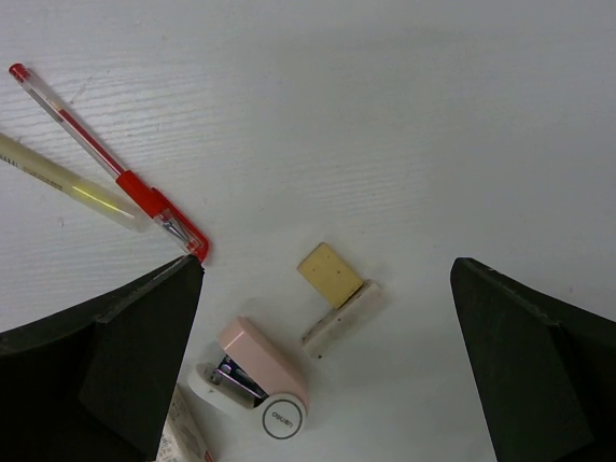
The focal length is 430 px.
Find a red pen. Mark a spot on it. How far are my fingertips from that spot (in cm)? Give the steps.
Where the fingertips would meet: at (323, 266), depth ≈ 14.9 cm
Red pen: at (151, 200), depth ≈ 23.1 cm
Ahead = object depth - fingertip depth = 23.1 - 14.9 = 8.2 cm
Right of the fingertips ≈ -9.4 cm
Down from the fingertips ≈ -2.4 cm
Total distance = √(ahead² + right² + down²) = √(8.2² + (-9.4)² + (-2.4)²) = 12.7 cm
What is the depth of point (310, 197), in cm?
24.7
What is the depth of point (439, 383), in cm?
25.3
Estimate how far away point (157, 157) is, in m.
0.24
